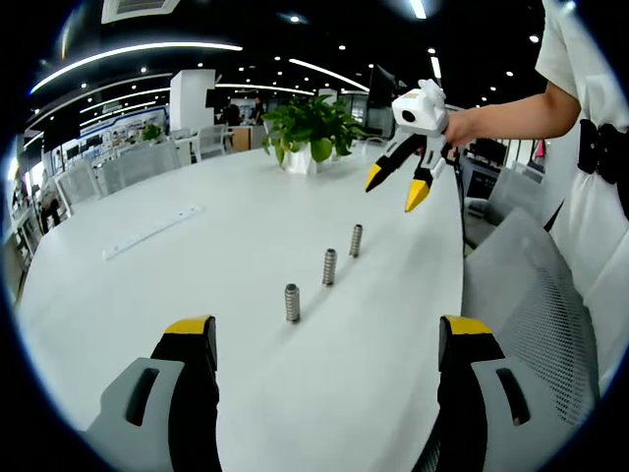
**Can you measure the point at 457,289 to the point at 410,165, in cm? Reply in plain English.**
The 3D distance between the point at 457,289 and the point at 410,165 comes to 101.7cm.

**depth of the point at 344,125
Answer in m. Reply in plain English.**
From the lens, the point at 344,125 is about 0.678m away.

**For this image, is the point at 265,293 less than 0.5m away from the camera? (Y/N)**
Y

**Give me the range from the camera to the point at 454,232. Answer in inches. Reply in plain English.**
In camera coordinates, the point at 454,232 has a depth of 17.8in.

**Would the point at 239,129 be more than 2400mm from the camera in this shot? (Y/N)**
Y

